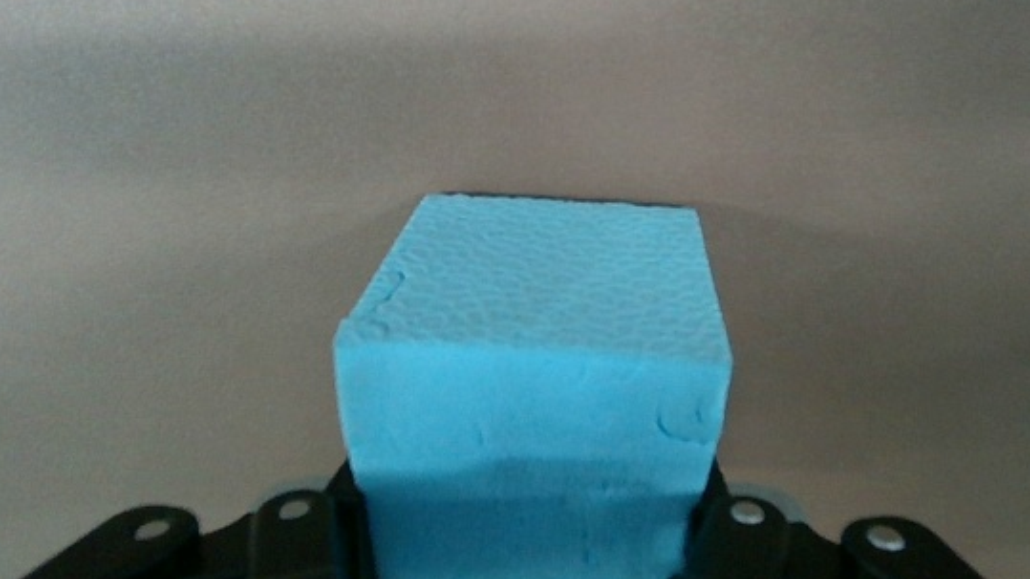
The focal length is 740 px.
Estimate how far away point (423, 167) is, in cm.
16.2
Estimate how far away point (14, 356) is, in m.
0.178
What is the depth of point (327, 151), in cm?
16.1
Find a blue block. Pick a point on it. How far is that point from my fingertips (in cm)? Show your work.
Where the fingertips would meet: pixel (540, 466), depth ~ 16.4 cm
Blue block: pixel (532, 350), depth ~ 10.5 cm
Forward = object depth - fingertip depth = 10.5 - 16.4 = -5.9 cm
Right of the fingertips ~ 0.3 cm
Down from the fingertips ~ -3.9 cm
Straight-line distance = sqrt(forward**2 + right**2 + down**2) = sqrt((-5.9)**2 + 0.3**2 + (-3.9)**2) = 7.1 cm
